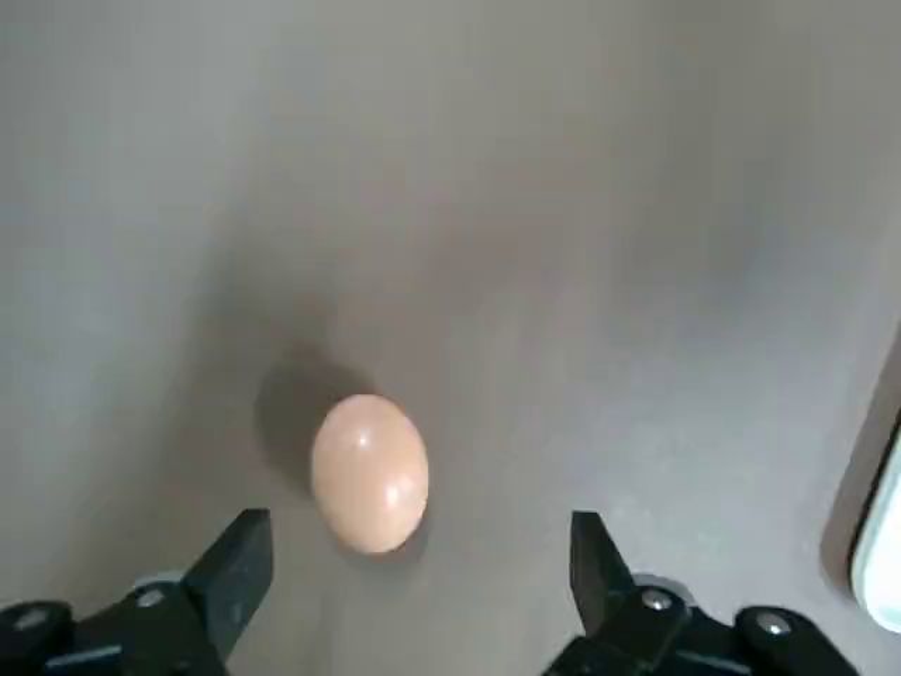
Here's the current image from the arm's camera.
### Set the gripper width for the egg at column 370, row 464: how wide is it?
about 38 mm

